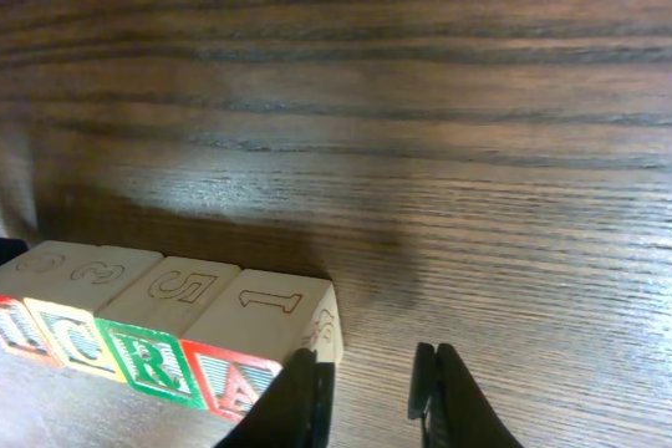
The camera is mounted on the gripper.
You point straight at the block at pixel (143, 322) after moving 52 millimeters to the left and 5 millimeters up.
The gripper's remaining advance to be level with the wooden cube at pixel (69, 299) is 22 millimeters.
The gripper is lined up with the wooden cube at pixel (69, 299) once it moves 78 millimeters to the left and 4 millimeters up.
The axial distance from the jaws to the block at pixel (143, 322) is 11 millimeters.
